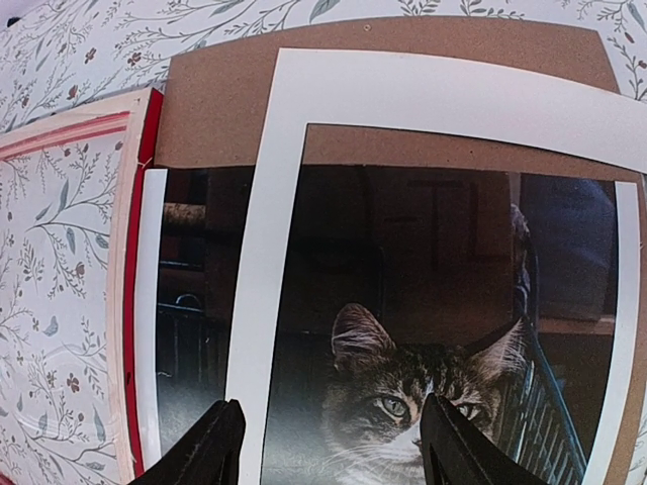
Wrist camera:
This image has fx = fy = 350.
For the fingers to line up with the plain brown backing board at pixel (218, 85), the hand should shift 6.8 cm to the left.
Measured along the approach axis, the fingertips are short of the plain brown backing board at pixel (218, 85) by 15.9 cm.
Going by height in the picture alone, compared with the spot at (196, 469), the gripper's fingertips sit higher.
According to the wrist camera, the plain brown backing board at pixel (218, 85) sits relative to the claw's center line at 9.3 cm up.
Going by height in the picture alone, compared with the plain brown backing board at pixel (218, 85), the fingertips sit lower.
